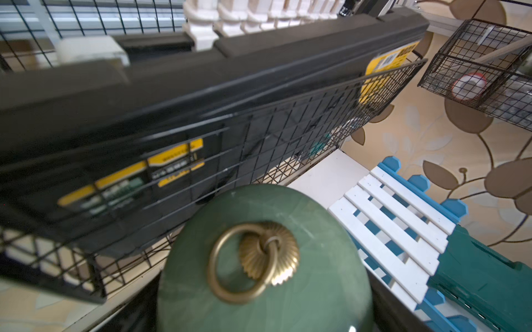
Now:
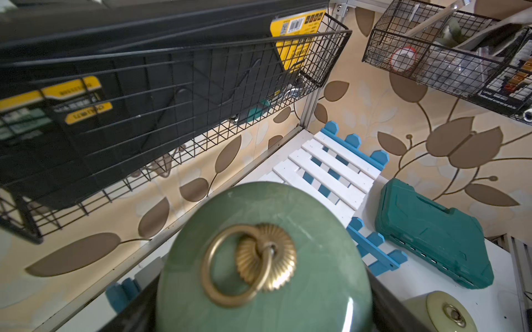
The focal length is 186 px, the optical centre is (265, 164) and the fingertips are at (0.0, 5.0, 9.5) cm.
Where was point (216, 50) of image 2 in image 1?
[315, 95]
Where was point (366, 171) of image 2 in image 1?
[437, 222]
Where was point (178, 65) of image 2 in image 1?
[278, 115]
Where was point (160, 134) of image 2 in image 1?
[236, 182]
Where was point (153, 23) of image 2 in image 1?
[272, 73]
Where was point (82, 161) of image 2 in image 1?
[163, 220]
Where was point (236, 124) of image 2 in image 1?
[297, 159]
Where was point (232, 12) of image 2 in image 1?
[343, 54]
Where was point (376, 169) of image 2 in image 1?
[450, 221]
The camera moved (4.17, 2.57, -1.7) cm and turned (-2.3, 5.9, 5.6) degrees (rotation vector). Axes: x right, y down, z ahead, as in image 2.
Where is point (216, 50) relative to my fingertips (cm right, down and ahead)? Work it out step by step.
Same point in image 1: (315, 95)
Lens distortion: small
Without the rotation = (315, 95) rotated by (2.3, -5.9, -5.6) degrees = (288, 84)
Parallax in x = 288 - 216 = 72 px
Pixels from centre = 288 - 265 = 23 px
Depth = (focal length * move right - pixels from centre * move ahead) / parallax = (186 * 4.17 - 23 * (-1.7)) / 72 = (775.62 - (-39.1)) / 72 = 814.72 / 72 = 11.3 cm
Right of the camera ~ -3.0 cm
Down from the camera ~ -6.5 cm
From the fingertips = (right, down, depth) - fingertips = (-3.0, -6.5, 11.3) - (0.0, 5.0, 9.5) = (-3.0, -11.5, 1.8) cm
Between the fingers? no
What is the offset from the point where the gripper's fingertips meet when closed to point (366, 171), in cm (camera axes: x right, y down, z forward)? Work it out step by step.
Same point in image 1: (437, 222)
Lens distortion: small
Without the rotation = (437, 222) rotated by (2.3, -5.9, -5.6) degrees = (407, 195)
Parallax in x = 407 - 366 = 41 px
Pixels from centre = 407 - 265 = 142 px
Depth = (focal length * move right - pixels from centre * move ahead) / parallax = (186 * 4.17 - 142 * (-1.7)) / 41 = (775.62 - (-241.4)) / 41 = 1017.02 / 41 = 24.8 cm
Right of the camera ~ 13.5 cm
Down from the camera ~ 0.8 cm
From the fingertips = (right, down, depth) - fingertips = (13.5, 0.8, 24.8) - (0.0, 5.0, 9.5) = (13.5, -4.2, 15.3) cm
Between the fingers? no
